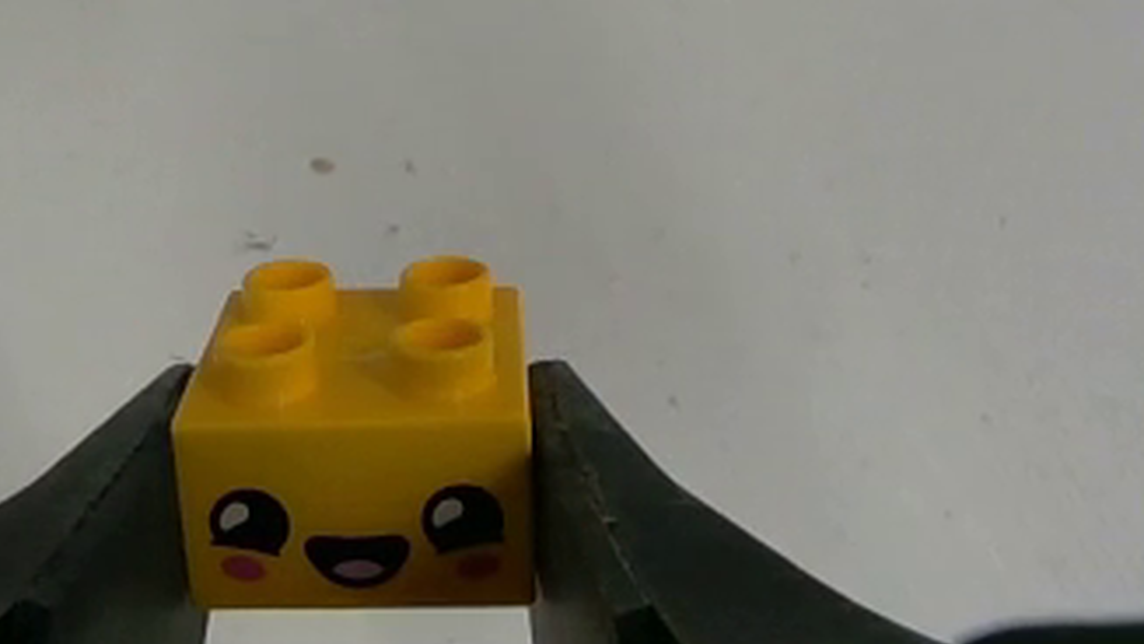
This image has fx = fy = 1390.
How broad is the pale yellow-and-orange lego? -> About 1.2 inches.
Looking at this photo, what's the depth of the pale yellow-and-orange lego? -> About 4.8 inches.
